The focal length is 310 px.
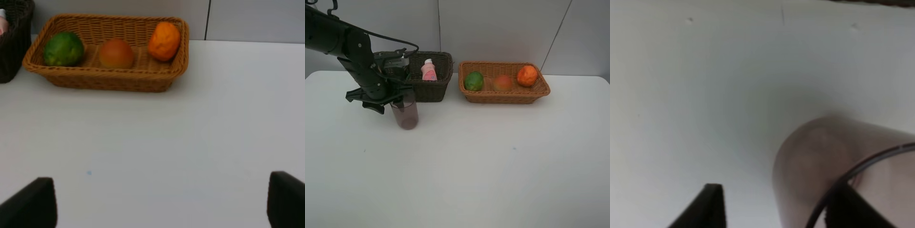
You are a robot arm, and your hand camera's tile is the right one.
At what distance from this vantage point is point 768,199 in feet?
0.591

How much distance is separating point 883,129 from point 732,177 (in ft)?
0.304

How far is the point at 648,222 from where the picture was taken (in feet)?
0.580

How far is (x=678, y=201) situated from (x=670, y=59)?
79 mm

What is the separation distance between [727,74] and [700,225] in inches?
3.91

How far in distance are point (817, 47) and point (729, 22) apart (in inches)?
1.98

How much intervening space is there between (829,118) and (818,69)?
2.9cm

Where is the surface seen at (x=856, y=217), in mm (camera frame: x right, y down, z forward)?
(28, 31, 92)

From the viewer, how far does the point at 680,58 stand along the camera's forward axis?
0.169 meters

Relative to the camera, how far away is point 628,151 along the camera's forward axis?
17.2 cm

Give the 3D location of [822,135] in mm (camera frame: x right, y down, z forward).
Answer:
(35, 12, 178)

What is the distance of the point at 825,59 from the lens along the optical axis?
0.571 ft

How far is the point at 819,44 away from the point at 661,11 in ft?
0.285

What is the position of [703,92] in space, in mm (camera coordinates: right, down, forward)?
(-33, -12, 172)

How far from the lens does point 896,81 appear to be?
0.178 meters

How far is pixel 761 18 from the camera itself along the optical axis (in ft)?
0.556

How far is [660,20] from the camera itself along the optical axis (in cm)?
16.6

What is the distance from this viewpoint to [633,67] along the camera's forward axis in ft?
0.551
